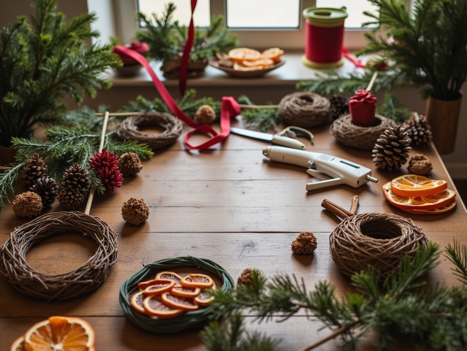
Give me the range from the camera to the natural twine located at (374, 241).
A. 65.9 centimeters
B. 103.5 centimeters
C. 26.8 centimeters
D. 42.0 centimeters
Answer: B
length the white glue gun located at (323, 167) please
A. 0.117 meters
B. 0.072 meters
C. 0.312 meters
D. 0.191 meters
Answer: D
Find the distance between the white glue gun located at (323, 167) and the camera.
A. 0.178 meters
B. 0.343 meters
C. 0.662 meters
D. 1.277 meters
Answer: D
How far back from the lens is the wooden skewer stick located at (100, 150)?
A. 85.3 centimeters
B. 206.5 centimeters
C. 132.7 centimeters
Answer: C
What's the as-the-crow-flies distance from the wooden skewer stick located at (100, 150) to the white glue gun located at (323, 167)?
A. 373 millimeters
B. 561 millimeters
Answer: A
